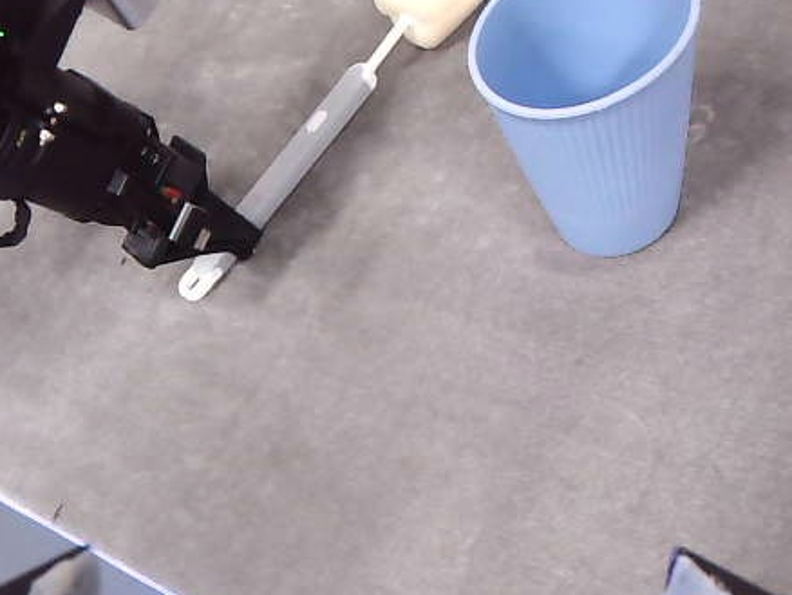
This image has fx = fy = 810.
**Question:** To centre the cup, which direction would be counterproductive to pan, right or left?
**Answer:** left

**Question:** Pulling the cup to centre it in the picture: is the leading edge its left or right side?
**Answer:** left

